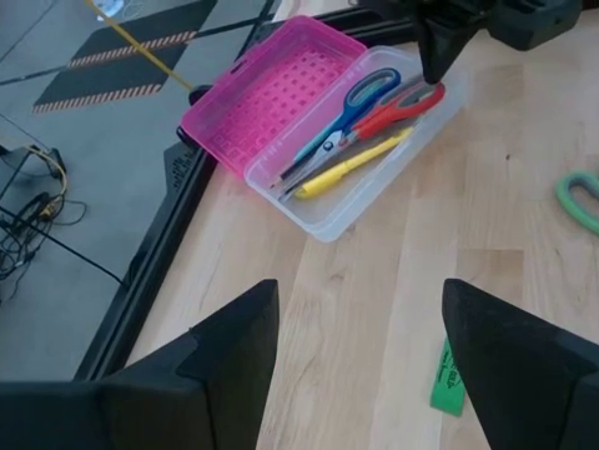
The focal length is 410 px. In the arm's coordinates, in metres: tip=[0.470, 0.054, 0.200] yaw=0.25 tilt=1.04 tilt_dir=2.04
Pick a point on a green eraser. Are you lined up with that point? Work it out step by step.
Green eraser: at (449, 386)
Where the gripper would land, going straight down: (453, 436)
Gap right in the image ≈ 0.004 m
Gap up in the image ≈ 0.029 m
Image right, in the arm's axes = (cos(yaw), sin(yaw)) = (cos(0.25), sin(0.25)) = (0.969, 0.247)
Image up, in the arm's axes = (-sin(yaw), cos(yaw)) = (-0.247, 0.969)
Move = gap right × image right + gap up × image up = 0.004 × (0.969, 0.247) + 0.029 × (-0.247, 0.969) = (-0.003, 0.029) m
Goal = tip + move = (0.470, 0.054) + (-0.003, 0.029) = (0.467, 0.083) m
Length of the move = √((-0.003)² + 0.029²) = 0.029 m
Lined up (within 0.02 m)? 0.029 ≥ 0.02, so no
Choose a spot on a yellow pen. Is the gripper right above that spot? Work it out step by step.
Yellow pen: at (316, 186)
Where the gripper would land, going straight down: (453, 436)
Gap right in the image ≈ -0.089 m
Gap up in the image ≈ 0.229 m
Image right, in the arm's axes = (cos(yaw), sin(yaw)) = (cos(0.25), sin(0.25)) = (0.969, 0.247)
Image up, in the arm's axes = (-sin(yaw), cos(yaw)) = (-0.247, 0.969)
Move = gap right × image right + gap up × image up = -0.089 × (0.969, 0.247) + 0.229 × (-0.247, 0.969) = (-0.143, 0.200) m
Goal = tip + move = (0.470, 0.054) + (-0.143, 0.200) = (0.327, 0.254) m
Length of the move = √((-0.143)² + 0.200²) = 0.246 m
Lined up (within 0.02 m)? 0.246 ≥ 0.02, so no
